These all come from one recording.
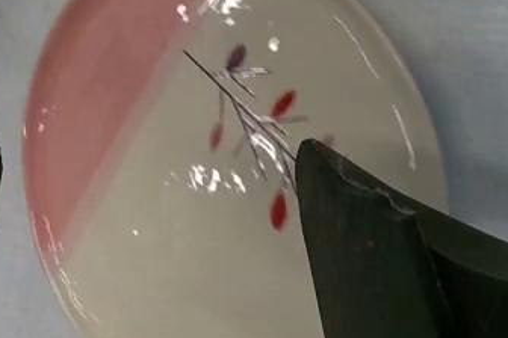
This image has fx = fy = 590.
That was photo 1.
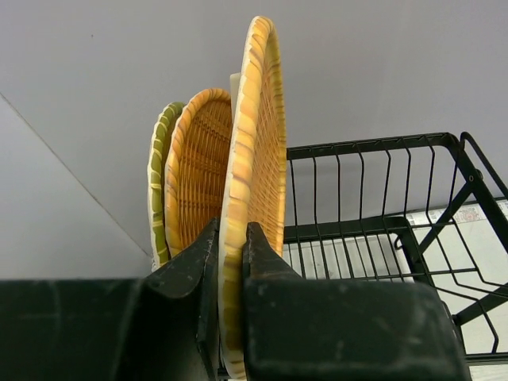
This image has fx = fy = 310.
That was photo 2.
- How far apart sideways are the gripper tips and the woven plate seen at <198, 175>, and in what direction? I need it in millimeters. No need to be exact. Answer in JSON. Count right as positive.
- {"right_mm": -28}
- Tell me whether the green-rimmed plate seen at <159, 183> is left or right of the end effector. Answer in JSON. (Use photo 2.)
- {"answer": "left"}
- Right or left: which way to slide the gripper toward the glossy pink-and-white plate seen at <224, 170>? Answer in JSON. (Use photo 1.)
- {"answer": "right"}
